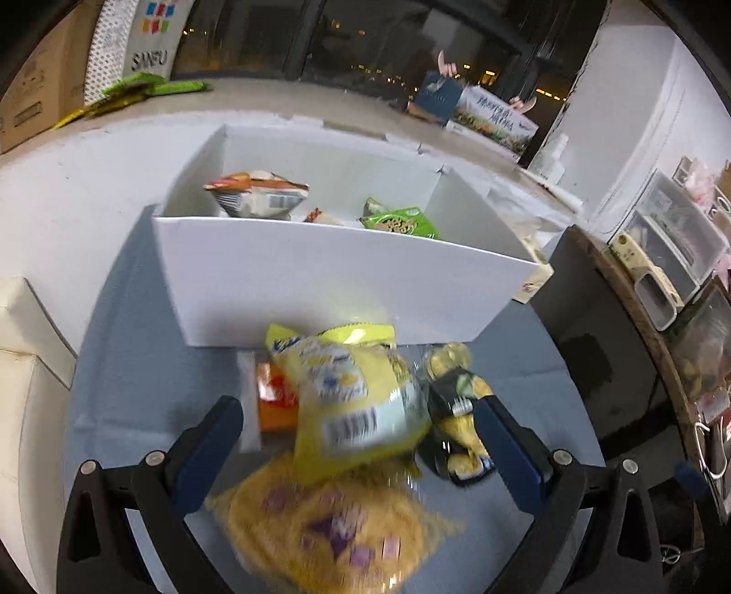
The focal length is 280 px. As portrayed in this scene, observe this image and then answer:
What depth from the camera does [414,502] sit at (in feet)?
0.444

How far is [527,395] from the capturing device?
0.891 feet

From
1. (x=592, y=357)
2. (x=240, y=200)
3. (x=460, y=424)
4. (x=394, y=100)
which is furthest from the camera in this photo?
(x=592, y=357)

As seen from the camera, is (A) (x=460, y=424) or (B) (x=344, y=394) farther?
(A) (x=460, y=424)

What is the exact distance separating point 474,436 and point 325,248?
0.482 feet

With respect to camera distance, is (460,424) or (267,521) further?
(460,424)

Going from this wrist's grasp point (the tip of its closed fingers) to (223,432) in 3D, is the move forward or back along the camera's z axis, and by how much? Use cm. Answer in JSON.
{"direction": "back", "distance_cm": 4.3}

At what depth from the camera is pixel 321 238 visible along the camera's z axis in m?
0.145

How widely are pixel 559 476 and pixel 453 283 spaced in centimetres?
16.1

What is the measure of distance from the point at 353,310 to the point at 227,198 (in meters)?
0.128

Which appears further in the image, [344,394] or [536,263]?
[536,263]

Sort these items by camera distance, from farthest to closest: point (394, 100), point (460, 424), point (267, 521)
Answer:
point (394, 100), point (460, 424), point (267, 521)

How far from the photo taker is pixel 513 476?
72 millimetres

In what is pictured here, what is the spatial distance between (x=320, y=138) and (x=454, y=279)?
0.749ft

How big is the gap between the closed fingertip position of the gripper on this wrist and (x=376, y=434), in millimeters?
26

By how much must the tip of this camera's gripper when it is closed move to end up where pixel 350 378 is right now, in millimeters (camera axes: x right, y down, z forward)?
(-5, -4, 8)

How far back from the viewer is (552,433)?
248 mm

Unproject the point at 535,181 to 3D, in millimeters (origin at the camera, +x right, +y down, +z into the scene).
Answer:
(463, -358, 576)

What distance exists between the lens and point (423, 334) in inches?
10.01

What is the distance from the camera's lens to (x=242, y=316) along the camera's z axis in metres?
0.181

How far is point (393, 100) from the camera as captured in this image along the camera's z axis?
692 mm

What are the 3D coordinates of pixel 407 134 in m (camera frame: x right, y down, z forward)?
(0.071, -0.277, 0.359)

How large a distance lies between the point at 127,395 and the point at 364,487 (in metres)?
0.182

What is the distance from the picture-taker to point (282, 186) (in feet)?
0.628

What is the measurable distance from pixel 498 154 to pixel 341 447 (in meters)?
0.829

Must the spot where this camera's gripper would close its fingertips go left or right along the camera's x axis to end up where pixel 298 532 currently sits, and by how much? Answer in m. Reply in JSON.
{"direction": "left", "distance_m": 0.033}

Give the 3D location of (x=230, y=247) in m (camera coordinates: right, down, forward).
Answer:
(-0.069, -0.037, 0.135)
